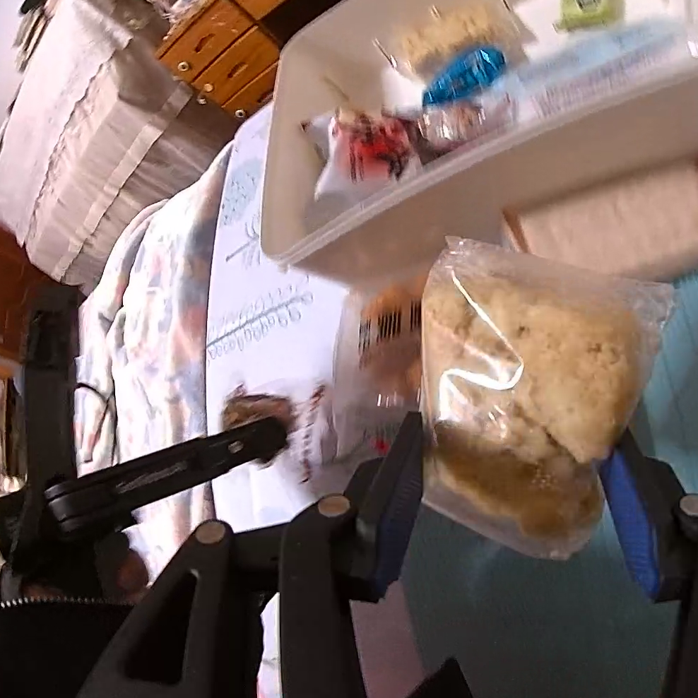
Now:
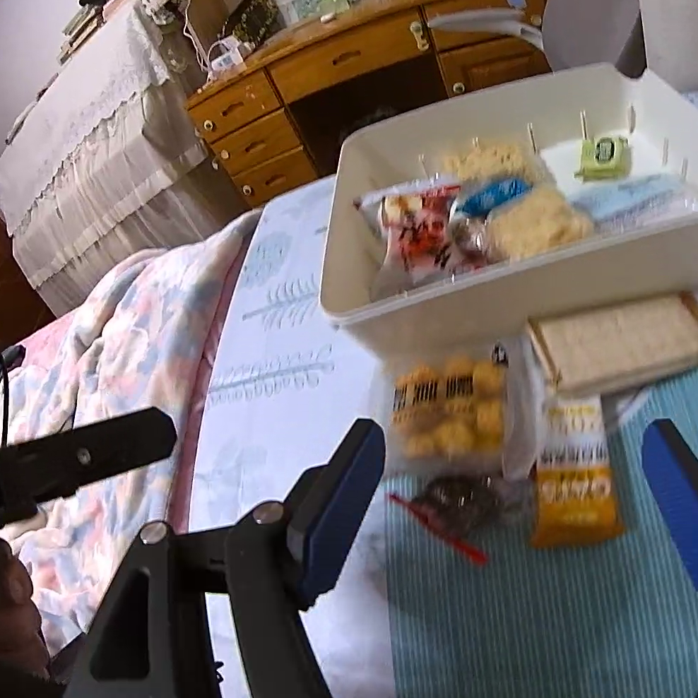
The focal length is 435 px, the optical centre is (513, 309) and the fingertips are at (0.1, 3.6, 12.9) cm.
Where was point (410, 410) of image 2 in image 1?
[376, 349]
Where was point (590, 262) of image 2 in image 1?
[569, 131]
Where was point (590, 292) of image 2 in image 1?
[577, 171]
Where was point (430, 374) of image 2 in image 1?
[395, 301]
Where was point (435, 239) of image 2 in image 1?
[393, 142]
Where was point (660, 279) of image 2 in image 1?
[667, 145]
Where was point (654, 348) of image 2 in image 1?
[666, 236]
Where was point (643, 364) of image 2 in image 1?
[652, 258]
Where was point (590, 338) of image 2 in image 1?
[583, 229]
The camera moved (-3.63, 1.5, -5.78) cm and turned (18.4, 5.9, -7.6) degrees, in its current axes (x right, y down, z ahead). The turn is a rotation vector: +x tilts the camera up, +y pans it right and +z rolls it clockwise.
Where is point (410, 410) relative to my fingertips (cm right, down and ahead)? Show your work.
Same point in image 1: (376, 349)
Lens distortion: small
Without the rotation = (376, 349) rotated by (-18.4, -5.9, 7.6) degrees = (296, 479)
Disparity in x = 296 - 410 = -114 px
Pixels from centre = 296 - 513 = -217 px
Depth = (focal length * move right - pixels from centre * move ahead) / disparity = (435 * (-3.63) - (-217) * (-5.78)) / (-114) = (-1579.05 - 1254.26) / (-114) = -2833.31 / (-114) = 24.9 cm
Right of the camera ~ -6.1 cm
Down from the camera ~ 6.0 cm
From the fingertips = (right, down, depth) - fingertips = (-6.1, 6.0, 24.9) - (0.1, 3.6, 12.9) = (-6.2, 2.4, 12.0) cm
Is that point where the fingertips would close? no
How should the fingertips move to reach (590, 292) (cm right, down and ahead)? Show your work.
Same point in image 1: (577, 171)
Lens distortion: small
Without the rotation = (577, 171) rotated by (-18.4, -5.9, 7.6) degrees = (537, 322)
Disparity in x = 537 - 590 = -53 px
Pixels from centre = 537 - 513 = 24 px
Depth = (focal length * move right - pixels from centre * move ahead) / disparity = (435 * (-3.63) - 24 * (-5.78)) / (-53) = (-1579.05 - (-138.72)) / (-53) = -1440.33 / (-53) = 27.2 cm
Right of the camera = (x - centre x) * depth / focal length = (590 - 513) * 27.2 / 435 = 4.8 cm
Down from the camera = (y - centre y) * depth / focal length = (292 - 309) * 27.2 / 435 = -1.1 cm
From the fingertips = (right, down, depth) - fingertips = (4.8, -1.1, 27.2) - (0.1, 3.6, 12.9) = (4.7, -4.7, 14.3) cm
Is that point where the fingertips would close? no
